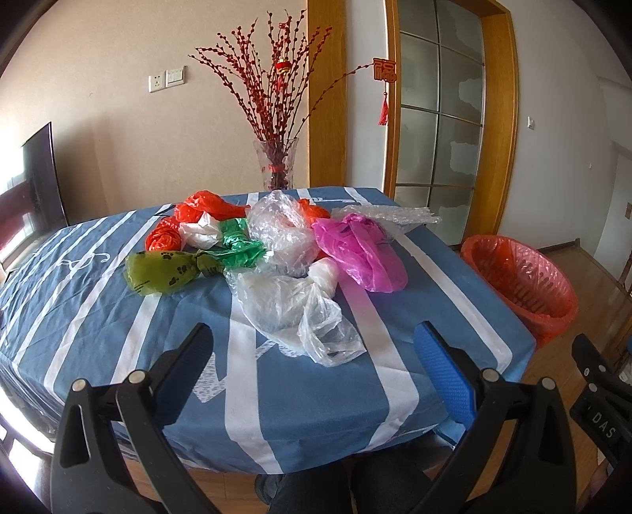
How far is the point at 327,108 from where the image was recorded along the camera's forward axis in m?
0.851

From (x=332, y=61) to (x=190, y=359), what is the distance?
3.517 ft

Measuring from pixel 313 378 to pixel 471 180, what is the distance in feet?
6.202

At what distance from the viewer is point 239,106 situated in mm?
798

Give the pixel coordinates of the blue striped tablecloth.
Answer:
(98,316)

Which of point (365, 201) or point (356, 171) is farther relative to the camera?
point (356, 171)

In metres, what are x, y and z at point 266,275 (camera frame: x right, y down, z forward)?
(-0.054, 0.019, 0.270)

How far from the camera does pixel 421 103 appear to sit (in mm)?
1150

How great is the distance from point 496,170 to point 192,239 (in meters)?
1.798

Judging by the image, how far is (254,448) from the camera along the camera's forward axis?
0.540 feet

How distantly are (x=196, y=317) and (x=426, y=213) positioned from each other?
414mm

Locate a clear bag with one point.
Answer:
(299, 312)

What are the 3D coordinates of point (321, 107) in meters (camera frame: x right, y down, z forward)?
(0.028, -0.609, 0.845)

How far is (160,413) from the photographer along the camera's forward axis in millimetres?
55

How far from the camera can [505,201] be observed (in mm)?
1271

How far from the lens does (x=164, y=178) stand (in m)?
0.880

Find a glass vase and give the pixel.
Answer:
[276, 164]

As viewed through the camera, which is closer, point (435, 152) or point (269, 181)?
point (269, 181)

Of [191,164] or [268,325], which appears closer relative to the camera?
[268,325]

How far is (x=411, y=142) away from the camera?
4.214 feet

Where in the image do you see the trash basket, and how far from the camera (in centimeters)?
(521, 276), 42.0 centimeters

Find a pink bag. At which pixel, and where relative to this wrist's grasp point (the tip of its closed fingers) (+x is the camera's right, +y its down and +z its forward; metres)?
[359, 248], offset (0.055, -0.047, 0.159)
